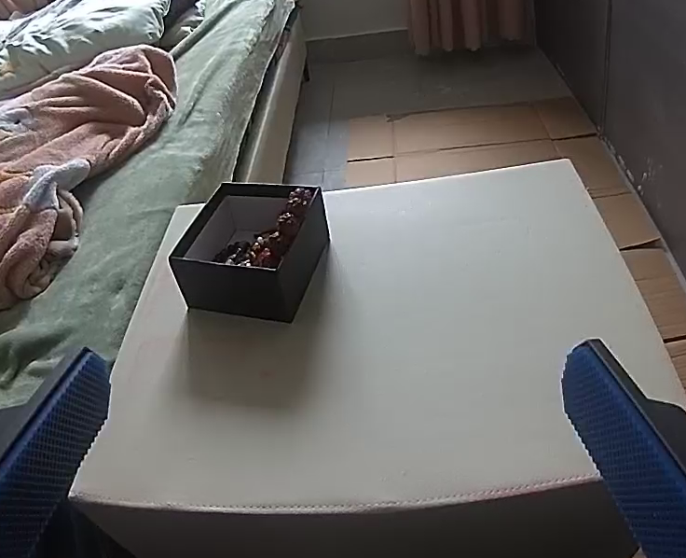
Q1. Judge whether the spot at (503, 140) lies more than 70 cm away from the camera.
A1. yep

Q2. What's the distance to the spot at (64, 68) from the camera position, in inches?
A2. 38.8 in

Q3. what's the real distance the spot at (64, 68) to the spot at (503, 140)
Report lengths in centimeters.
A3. 110.8 cm

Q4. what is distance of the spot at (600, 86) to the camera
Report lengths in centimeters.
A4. 134.4 cm

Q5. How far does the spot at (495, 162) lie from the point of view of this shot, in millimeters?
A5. 1406 mm

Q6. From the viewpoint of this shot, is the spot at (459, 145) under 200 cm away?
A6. yep

